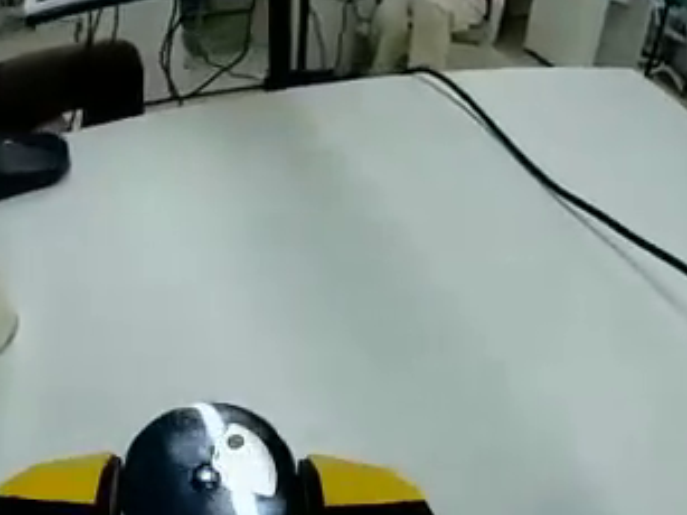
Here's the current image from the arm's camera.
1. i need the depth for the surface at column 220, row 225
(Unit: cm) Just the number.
29.4
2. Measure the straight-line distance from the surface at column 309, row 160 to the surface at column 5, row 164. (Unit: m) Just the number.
0.235
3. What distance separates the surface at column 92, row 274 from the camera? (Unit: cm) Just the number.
24.8
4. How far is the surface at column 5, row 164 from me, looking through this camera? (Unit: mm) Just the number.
277
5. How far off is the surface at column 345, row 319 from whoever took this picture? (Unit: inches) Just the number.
10.2
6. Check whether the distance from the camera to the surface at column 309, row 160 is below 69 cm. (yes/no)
yes
